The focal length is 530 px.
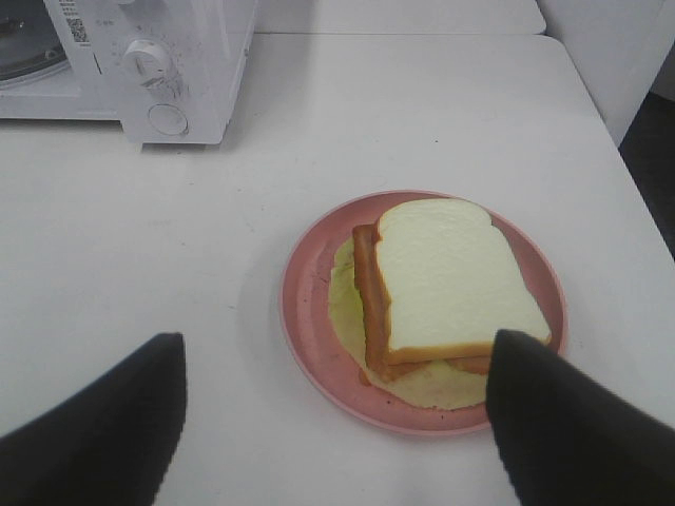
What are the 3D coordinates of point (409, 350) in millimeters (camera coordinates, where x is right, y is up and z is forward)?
(46, -75, 336)

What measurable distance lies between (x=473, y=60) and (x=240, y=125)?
30.2 cm

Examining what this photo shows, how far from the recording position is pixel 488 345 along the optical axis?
338mm

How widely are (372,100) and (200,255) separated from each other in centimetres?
27.6

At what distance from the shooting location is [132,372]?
3.74 inches

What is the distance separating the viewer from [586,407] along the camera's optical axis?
0.084 m

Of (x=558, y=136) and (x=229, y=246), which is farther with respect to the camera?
(x=558, y=136)

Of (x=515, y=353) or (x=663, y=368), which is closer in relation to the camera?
(x=515, y=353)

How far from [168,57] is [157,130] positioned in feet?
0.281

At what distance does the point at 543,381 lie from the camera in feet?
0.309

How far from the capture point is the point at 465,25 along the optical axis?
2.322ft

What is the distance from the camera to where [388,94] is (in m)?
0.607

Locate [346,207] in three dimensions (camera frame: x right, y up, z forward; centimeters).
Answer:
(0.8, 2.2, 44.0)

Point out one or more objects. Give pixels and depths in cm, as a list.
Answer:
- round pink plate (307,317): 39.4 cm
- sandwich (443,290): 36.3 cm

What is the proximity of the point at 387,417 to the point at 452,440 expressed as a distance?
44 mm

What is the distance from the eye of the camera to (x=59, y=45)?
55.6 cm

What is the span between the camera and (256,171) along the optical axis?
51.9 centimetres
